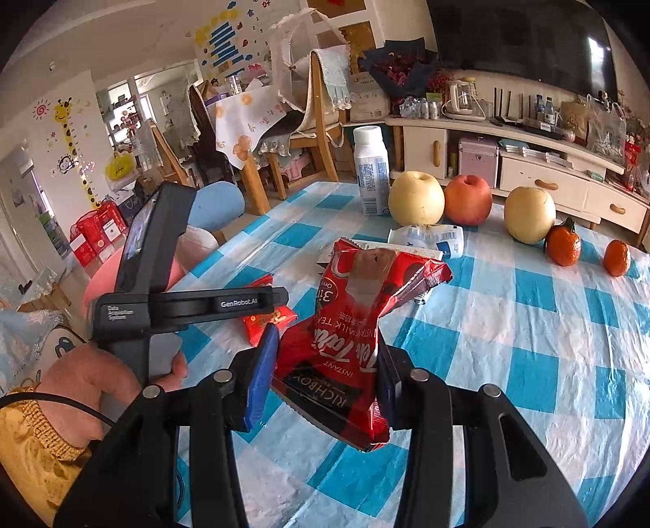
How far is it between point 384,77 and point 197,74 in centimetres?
429.3

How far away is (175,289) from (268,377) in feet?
0.99

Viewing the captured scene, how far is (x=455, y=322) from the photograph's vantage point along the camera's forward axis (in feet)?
0.67

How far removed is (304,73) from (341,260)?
1583 mm

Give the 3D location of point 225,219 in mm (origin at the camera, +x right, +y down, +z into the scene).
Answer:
(-300, -142, 731)

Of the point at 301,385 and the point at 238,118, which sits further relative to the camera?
the point at 238,118

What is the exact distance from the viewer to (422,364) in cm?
18.2

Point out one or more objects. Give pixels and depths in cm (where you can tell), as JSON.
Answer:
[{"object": "small packet", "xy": [262, 321]}, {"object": "red instant milk tea bag", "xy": [354, 316], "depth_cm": 10.4}, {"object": "red apple", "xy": [467, 199], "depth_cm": 27.9}]

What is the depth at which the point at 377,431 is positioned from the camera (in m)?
0.08

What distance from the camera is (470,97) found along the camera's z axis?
36.70 inches

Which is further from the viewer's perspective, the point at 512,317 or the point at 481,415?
the point at 512,317

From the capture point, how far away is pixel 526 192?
8.91 inches

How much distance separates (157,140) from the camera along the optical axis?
4.224ft

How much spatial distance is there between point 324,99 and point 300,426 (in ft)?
4.50

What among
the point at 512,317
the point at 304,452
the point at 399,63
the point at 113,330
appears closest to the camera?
the point at 113,330

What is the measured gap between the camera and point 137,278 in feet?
0.38

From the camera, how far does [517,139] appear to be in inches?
32.77

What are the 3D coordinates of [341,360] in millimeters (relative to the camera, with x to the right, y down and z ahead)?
(8, 39, 98)
